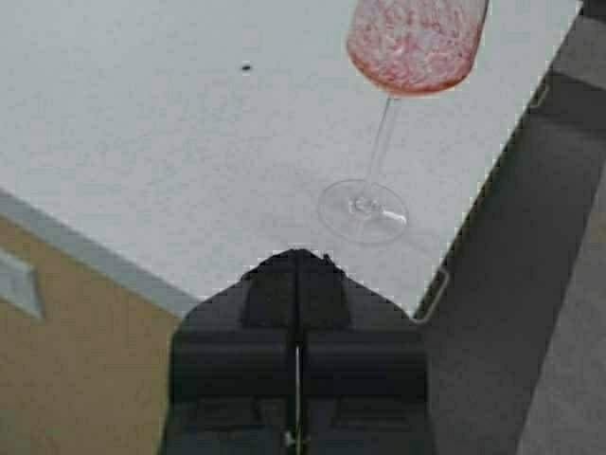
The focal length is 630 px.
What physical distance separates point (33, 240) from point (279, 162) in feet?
0.734

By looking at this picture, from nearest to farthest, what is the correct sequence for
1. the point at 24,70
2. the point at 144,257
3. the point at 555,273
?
1. the point at 144,257
2. the point at 24,70
3. the point at 555,273

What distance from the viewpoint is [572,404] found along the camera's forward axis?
4.467 feet

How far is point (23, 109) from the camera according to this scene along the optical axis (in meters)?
0.526

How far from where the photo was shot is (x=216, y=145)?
0.518 metres

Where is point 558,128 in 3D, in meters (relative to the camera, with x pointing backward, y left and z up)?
(-2.137, -0.868, 0.401)

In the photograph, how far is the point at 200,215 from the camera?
45.7cm

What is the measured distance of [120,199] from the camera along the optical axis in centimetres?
46.1

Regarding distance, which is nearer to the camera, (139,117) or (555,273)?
(139,117)

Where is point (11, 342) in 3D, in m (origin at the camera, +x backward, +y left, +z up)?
(-0.725, 0.338, -0.112)

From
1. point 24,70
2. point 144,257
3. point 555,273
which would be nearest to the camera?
point 144,257

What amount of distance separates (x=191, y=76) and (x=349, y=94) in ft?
0.492

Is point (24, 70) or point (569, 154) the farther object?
point (569, 154)

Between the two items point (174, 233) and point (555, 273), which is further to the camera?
point (555, 273)

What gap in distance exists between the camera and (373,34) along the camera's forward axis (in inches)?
14.13

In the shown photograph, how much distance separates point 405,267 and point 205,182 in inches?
6.54

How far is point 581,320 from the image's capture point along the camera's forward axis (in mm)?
1536

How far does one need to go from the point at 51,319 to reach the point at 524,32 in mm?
615

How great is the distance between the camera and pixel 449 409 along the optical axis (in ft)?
4.311

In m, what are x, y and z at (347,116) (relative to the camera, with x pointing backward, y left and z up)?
(-0.571, -0.039, 0.118)

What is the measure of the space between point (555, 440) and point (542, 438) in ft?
0.091

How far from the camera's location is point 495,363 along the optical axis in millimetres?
1414

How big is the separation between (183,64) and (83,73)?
91mm
